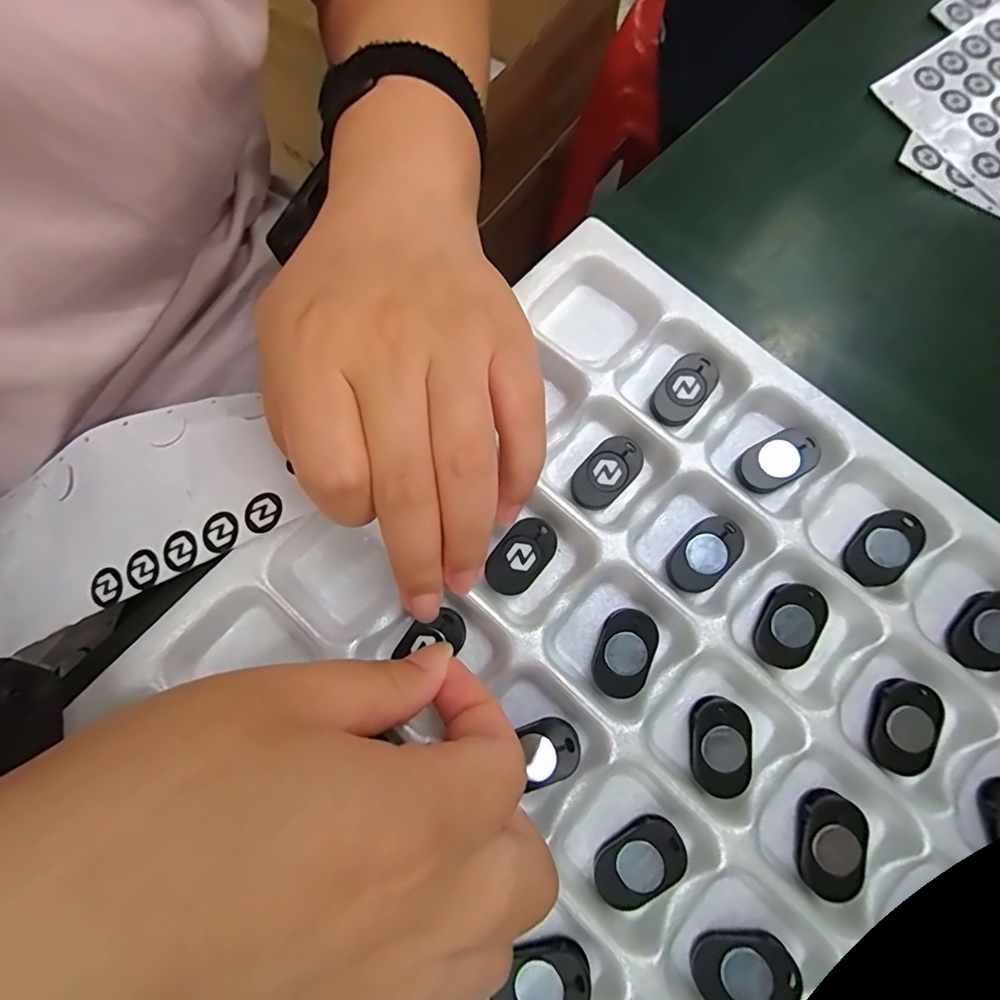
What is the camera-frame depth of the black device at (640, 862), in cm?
15.6
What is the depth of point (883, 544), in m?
0.177
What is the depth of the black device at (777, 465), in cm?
19.0
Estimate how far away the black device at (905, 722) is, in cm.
16.6
